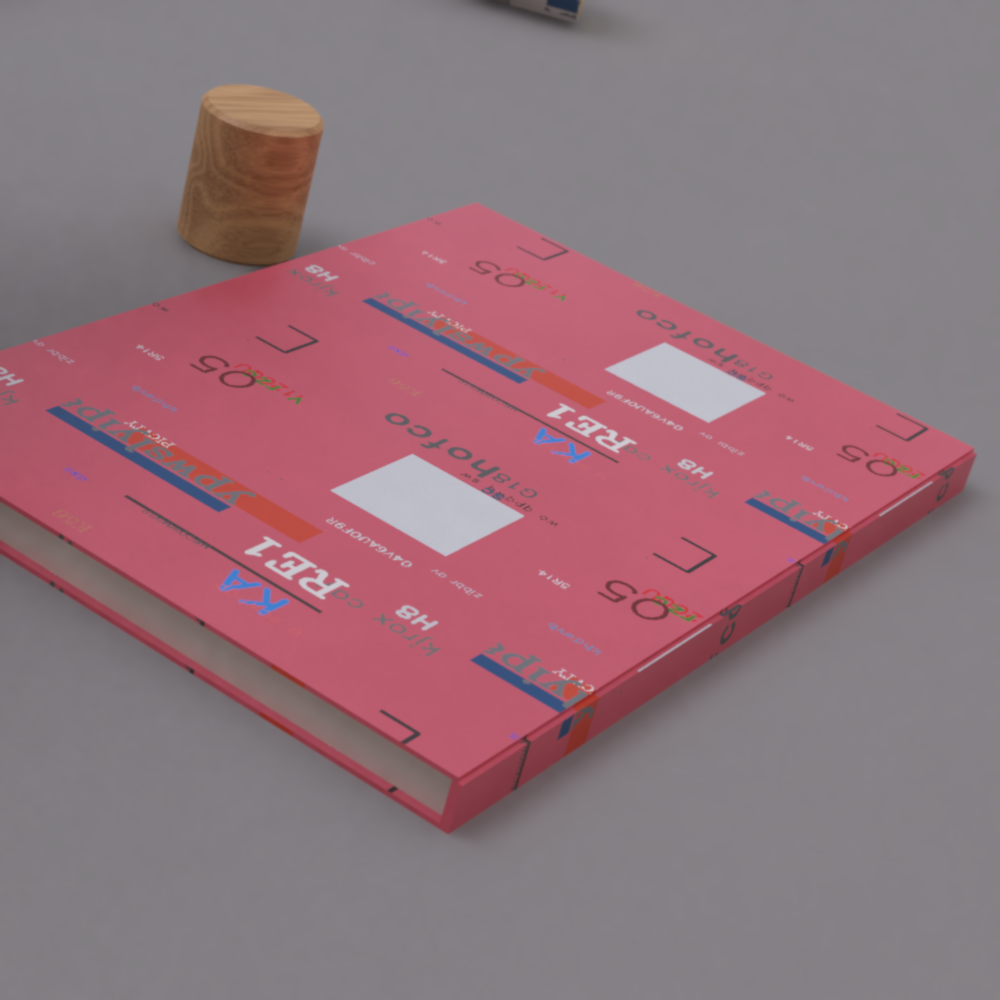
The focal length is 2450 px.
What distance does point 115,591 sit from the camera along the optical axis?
41.5 cm

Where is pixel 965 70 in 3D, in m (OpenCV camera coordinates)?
(0.162, -0.149, 0.853)

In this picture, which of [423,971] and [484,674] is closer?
[423,971]

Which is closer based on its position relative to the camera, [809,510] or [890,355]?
[809,510]

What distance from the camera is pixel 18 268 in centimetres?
52.7

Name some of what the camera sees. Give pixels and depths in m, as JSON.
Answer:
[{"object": "cylinder", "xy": [249, 175], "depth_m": 0.545}]

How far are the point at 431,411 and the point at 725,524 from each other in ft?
0.21

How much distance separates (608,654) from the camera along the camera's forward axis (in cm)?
42.5

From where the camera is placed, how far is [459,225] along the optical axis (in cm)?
58.2

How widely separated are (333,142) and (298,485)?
0.21 m

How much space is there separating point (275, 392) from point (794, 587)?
108 millimetres

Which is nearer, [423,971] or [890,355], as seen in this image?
[423,971]

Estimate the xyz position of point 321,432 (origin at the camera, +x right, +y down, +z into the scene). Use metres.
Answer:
(-0.034, -0.013, 0.471)

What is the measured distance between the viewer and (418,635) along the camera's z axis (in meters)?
0.41

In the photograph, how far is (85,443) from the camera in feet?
1.46

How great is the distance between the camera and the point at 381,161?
636 millimetres

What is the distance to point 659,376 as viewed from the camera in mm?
534

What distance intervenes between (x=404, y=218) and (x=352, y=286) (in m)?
0.07
